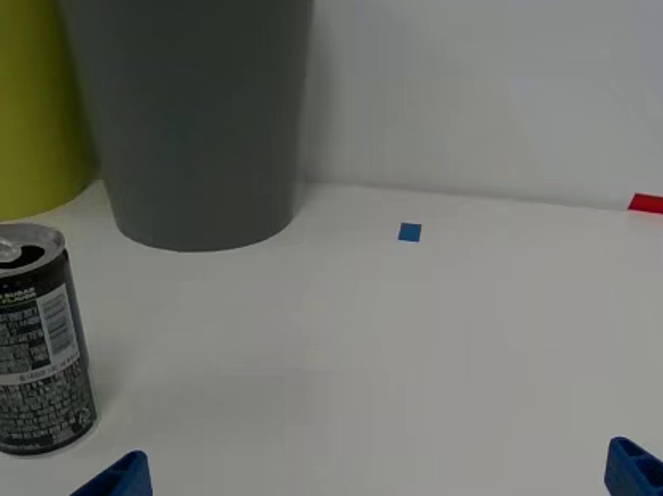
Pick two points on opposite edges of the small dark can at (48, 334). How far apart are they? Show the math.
Physical size ≈ 10.9 cm
Edges: (48, 228), (48, 450)
Apparent size = 450 − 228 = 222 px
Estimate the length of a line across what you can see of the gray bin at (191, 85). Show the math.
Physical size ≈ 16.3 cm
Edges: (81, 87), (300, 100)
Apparent size = √((300 − 81)² + (100 − 87)²) = 219 px
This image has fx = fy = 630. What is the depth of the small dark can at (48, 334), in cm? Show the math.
Depth = focal length × physical size ÷ apparent size = 630 × 10.9 ÷ 222 = 30.9 cm
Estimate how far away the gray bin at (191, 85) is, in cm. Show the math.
Depth = focal length × physical size ÷ apparent size = 630 × 16.3 ÷ 219 = 46.9 cm
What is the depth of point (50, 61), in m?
0.51
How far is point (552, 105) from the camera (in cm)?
60.7
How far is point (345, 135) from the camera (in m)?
0.64
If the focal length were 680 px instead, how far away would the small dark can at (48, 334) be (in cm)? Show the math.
Depth = focal length × physical size ÷ apparent size = 680 × 10.9 ÷ 222 = 33.4 cm
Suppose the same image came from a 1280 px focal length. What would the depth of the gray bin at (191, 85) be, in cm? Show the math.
Depth = focal length × physical size ÷ apparent size = 1280 × 16.3 ÷ 219 = 95.3 cm
